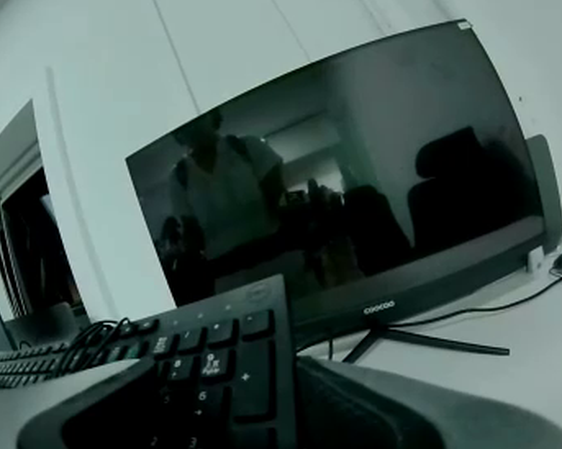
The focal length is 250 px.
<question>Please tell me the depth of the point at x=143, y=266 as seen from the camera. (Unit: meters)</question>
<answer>Around 0.606 meters</answer>
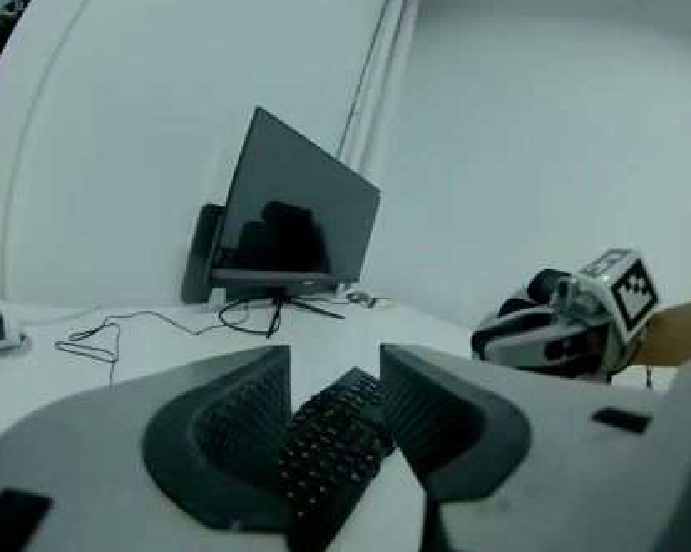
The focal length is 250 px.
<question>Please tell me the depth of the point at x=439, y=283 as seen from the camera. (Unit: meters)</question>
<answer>Around 1.278 meters</answer>
